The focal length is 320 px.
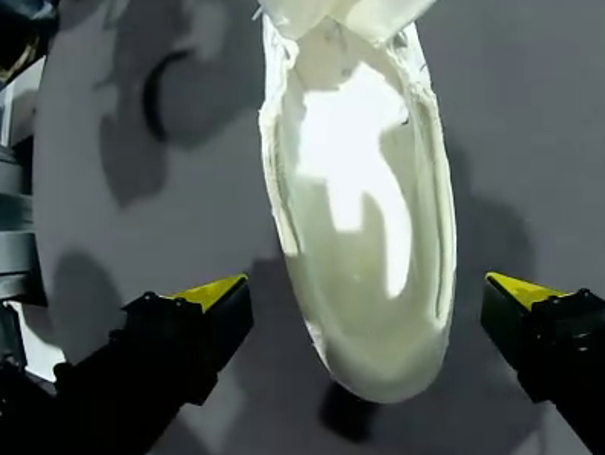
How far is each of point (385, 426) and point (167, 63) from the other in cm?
35.4

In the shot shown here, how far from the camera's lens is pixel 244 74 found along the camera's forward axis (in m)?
0.232

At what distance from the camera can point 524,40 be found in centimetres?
18.5

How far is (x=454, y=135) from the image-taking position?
8.03 inches

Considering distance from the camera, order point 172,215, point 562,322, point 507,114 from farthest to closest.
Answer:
1. point 172,215
2. point 507,114
3. point 562,322

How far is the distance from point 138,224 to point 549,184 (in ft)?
1.085

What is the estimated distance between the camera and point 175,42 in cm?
24.4

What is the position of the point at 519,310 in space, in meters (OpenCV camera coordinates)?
(0.057, 0.026, 0.073)

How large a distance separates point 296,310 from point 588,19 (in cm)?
37.2

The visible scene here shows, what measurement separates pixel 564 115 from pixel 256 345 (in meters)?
0.303

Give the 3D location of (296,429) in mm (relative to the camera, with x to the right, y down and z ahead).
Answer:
(-14, 173, 238)

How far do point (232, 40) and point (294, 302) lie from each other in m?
0.211

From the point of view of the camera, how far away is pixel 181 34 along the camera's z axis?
0.243 m

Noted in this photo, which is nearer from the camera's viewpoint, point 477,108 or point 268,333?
point 477,108

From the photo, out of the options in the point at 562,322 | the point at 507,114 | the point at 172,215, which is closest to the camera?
the point at 562,322

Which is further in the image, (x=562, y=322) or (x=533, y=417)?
(x=533, y=417)

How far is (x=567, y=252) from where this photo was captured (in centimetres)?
19.0

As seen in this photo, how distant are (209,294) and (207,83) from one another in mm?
200

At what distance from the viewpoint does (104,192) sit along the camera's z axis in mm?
262

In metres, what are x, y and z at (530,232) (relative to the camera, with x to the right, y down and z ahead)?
(0.164, 0.010, 0.196)

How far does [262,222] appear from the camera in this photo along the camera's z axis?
0.764ft

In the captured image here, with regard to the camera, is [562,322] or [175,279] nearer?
[562,322]

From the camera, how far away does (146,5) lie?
25.1cm
